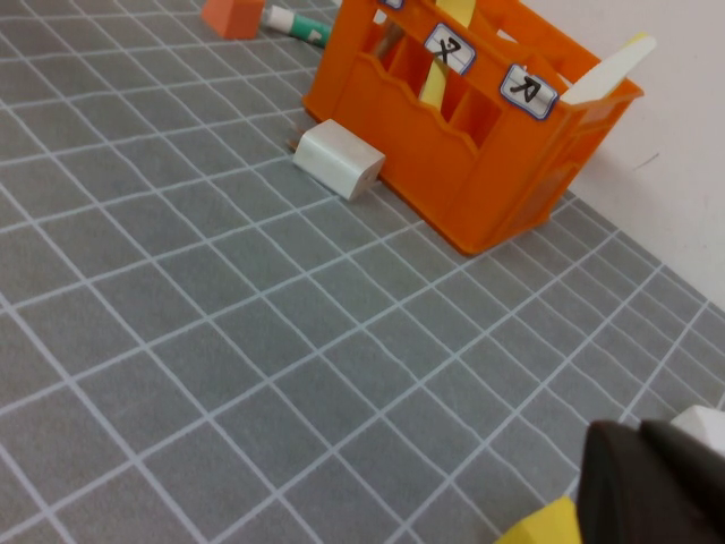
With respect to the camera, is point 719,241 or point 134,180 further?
point 719,241

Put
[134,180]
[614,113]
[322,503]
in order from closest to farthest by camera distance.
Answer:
[322,503] → [134,180] → [614,113]

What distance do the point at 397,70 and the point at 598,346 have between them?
0.238m

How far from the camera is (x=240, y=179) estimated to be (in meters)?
0.441

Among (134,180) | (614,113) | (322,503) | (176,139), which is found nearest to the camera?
(322,503)

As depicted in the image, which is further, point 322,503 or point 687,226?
point 687,226

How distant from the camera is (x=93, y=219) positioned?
364mm

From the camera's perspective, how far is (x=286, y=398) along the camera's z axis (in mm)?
332

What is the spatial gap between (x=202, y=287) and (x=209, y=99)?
187 millimetres

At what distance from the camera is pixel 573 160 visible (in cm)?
49.4

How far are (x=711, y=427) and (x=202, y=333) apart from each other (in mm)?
301

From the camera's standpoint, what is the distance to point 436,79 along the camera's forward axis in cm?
46.7

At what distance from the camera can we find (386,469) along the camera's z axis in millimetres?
326

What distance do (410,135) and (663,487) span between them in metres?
0.418

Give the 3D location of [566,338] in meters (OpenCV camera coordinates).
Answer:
(0.139, 0.034, 0.463)

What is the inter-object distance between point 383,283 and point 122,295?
0.157m

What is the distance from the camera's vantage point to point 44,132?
15.63 inches

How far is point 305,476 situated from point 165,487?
0.061 m

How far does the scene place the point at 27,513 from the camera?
24.9 cm

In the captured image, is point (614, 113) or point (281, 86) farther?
point (281, 86)

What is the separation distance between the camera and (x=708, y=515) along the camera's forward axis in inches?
3.40

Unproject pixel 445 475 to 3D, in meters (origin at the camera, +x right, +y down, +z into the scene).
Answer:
(0.042, 0.092, 0.338)

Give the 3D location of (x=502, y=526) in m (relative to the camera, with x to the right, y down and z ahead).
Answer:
(0.068, 0.114, 0.330)
